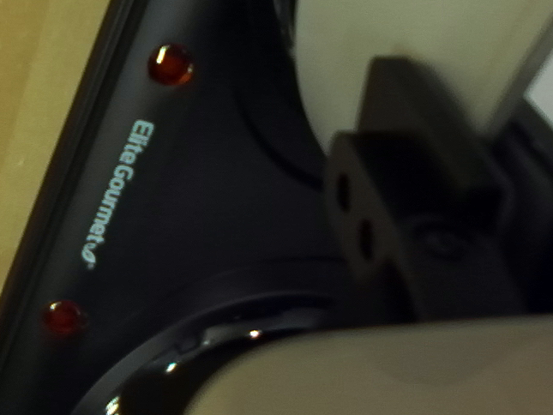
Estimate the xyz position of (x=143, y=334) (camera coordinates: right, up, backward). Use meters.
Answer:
(-0.045, -0.043, -0.311)

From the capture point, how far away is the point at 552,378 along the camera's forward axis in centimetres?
8.1

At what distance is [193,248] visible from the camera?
29.8 centimetres

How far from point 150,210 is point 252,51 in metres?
0.06

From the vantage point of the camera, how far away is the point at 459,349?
0.08 m

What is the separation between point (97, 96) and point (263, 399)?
0.19m

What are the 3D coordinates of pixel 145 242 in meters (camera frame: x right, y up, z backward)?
(-0.041, -0.011, -0.287)

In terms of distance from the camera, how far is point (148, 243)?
0.29 metres

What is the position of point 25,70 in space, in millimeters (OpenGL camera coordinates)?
(-84, 46, -297)

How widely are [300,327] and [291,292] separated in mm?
14

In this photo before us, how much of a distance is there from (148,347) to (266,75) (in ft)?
0.35

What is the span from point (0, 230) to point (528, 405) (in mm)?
285

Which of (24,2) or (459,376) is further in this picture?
(24,2)

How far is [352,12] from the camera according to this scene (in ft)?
0.56

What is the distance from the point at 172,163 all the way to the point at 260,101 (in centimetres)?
3.1

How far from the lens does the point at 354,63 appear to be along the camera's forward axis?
0.563 ft

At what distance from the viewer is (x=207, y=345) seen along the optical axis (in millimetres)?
320

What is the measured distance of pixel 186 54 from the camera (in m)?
0.25

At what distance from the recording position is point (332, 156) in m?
0.16
